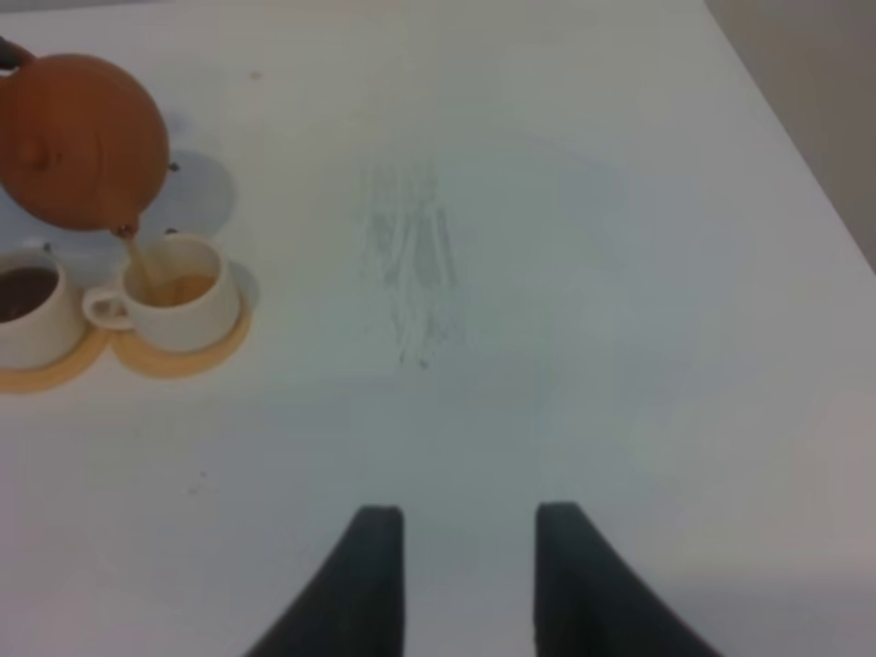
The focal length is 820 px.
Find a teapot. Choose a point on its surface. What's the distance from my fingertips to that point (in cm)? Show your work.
Where the fingertips would meet: pixel (467, 545), depth ≈ 12.0 cm
Teapot: pixel (84, 130), depth ≈ 33.6 cm
Ahead = object depth - fingertip depth = 33.6 - 12.0 = 21.6 cm
Right of the fingertips ≈ -14.6 cm
Down from the fingertips ≈ -11.3 cm
Total distance = √(ahead² + right² + down²) = √(21.6² + (-14.6)² + (-11.3)²) = 28.4 cm
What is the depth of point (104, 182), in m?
0.347
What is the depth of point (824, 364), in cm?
40.4
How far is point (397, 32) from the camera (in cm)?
60.3
